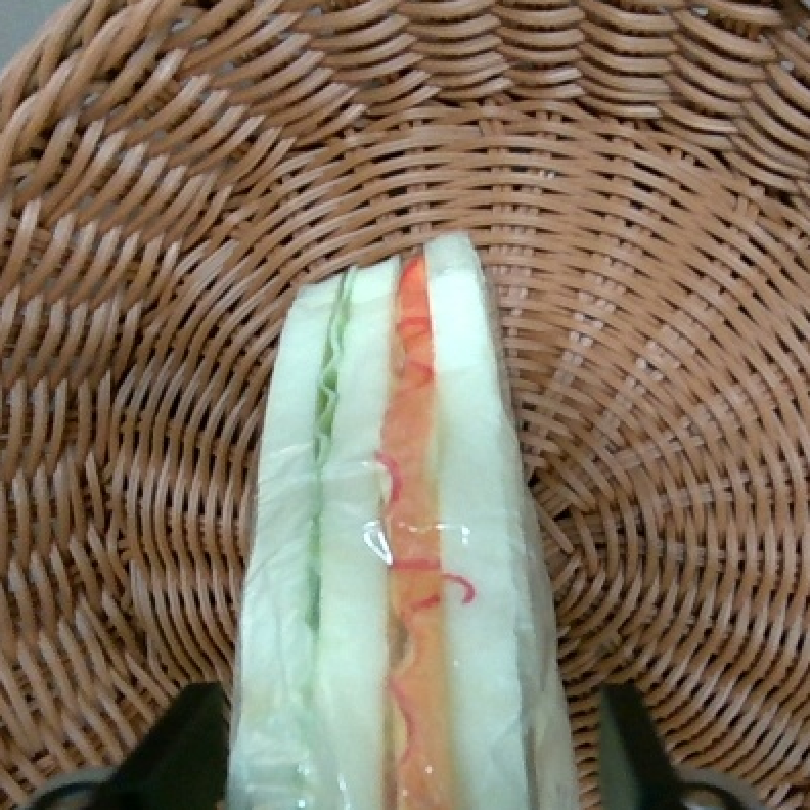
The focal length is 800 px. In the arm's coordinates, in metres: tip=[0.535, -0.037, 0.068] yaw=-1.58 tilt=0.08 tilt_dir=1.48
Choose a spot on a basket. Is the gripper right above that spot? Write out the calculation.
Basket: pixel (790, 205)
Where the gripper would land: (417, 710)
Error right in the picture ≈ 0.086 m
Error up in the picture ≈ 0.107 m
Picture right, in the arm's axes = (cos(yaw), sin(yaw)) = (cos(-1.58), sin(-1.58)) = (-0.009, -1.000)
Picture up, in the arm's axes = (-sin(yaw), cos(yaw)) = (1.000, -0.009)
Move = error right * picture right + error up * picture up = 0.086 * (-0.009, -1.000) + 0.107 * (1.000, -0.009) = (0.106, -0.087) m
Target = tip + move = (0.535, -0.037) + (0.106, -0.087) = (0.641, -0.124) m
Distance to move = sqrt(0.106^2 + (-0.087)^2) = 0.137 m
Lined up (within 0.02 m)? 0.137 >= 0.02, so no
